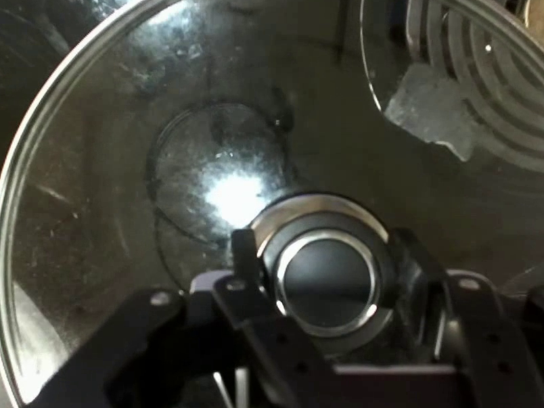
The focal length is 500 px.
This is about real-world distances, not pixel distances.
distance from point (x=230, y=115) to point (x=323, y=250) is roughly 12.6 centimetres
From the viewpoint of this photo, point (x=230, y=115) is 26.1 centimetres away.
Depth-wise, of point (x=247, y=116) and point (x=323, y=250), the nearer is point (x=323, y=250).
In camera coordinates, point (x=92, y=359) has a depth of 9.4 centimetres.
